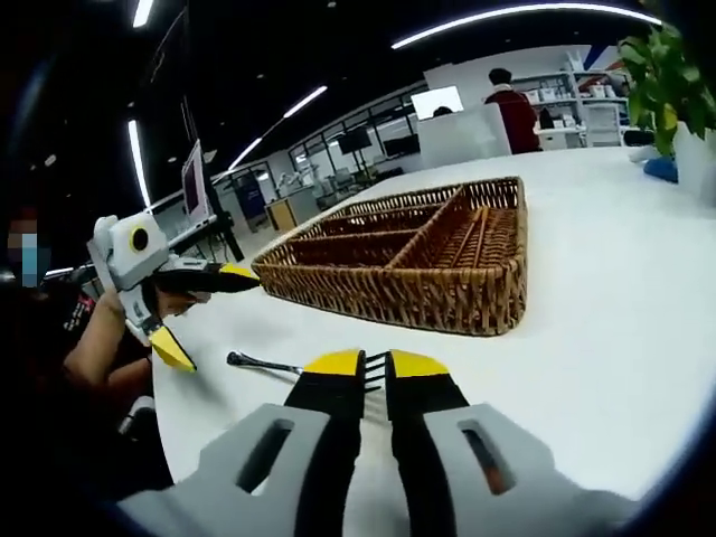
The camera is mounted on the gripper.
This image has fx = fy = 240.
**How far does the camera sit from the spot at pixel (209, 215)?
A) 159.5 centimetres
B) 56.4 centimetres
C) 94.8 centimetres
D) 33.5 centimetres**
B) 56.4 centimetres

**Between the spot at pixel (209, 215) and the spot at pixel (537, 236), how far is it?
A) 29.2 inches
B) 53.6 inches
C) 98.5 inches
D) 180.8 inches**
A) 29.2 inches

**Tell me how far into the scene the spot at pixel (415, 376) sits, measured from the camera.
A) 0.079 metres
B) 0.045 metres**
A) 0.079 metres

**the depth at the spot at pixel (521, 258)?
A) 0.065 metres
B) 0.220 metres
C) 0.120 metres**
C) 0.120 metres

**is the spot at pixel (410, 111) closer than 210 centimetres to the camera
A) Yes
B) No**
B) No

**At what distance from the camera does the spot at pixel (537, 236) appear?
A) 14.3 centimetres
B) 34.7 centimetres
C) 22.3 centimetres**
C) 22.3 centimetres

